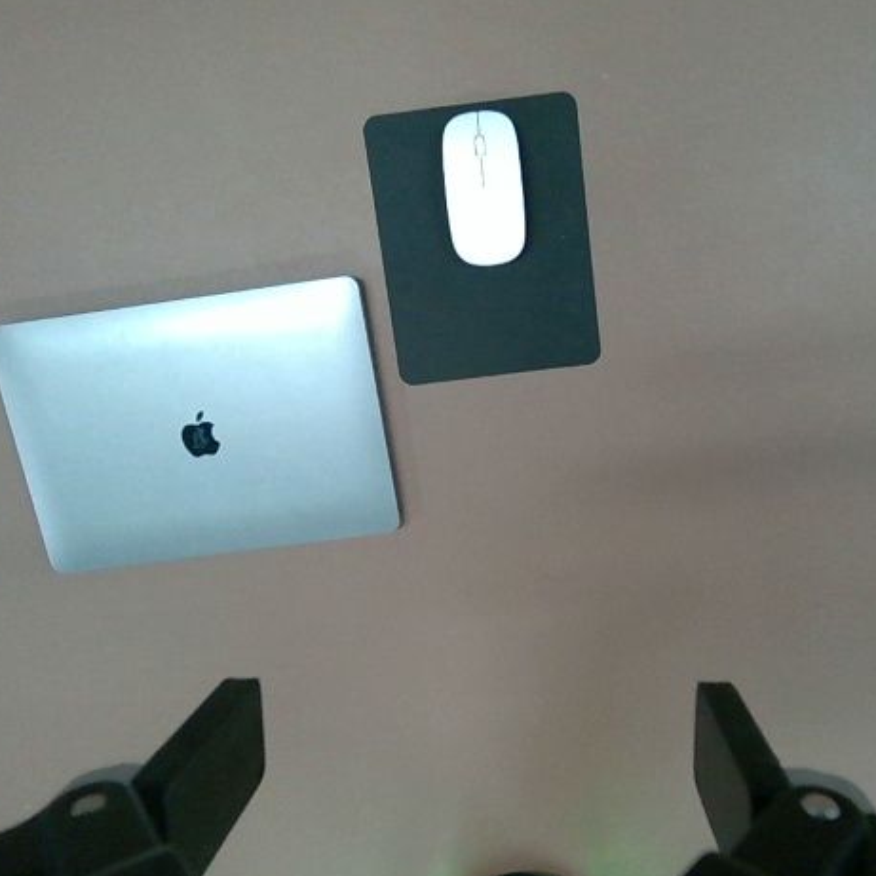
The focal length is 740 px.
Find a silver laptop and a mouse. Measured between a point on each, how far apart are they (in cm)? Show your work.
Silver laptop: at (204, 424), depth ≈ 60.1 cm
Mouse: at (483, 168), depth ≈ 54.9 cm
Difference in the image plane ≈ 30.0 cm
Depth difference = 60.1 − 54.9 = 5.2 cm
Straight-line distance = √(difference in the image plane² + depth difference²) = √(30.0² + 5.2²) = 30.4 cm
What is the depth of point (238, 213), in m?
0.573
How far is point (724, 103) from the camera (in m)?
0.561
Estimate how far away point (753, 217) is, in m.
0.578
